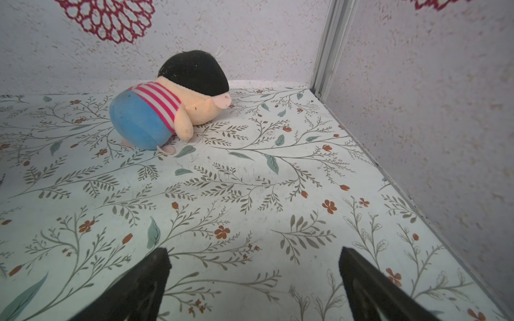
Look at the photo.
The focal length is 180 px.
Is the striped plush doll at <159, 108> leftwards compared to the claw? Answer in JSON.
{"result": true}
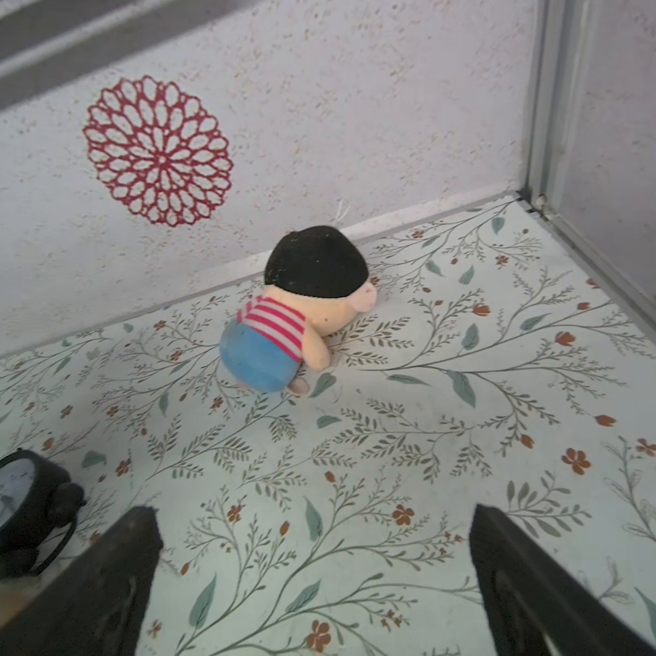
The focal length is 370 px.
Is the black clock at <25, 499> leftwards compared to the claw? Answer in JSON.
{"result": true}
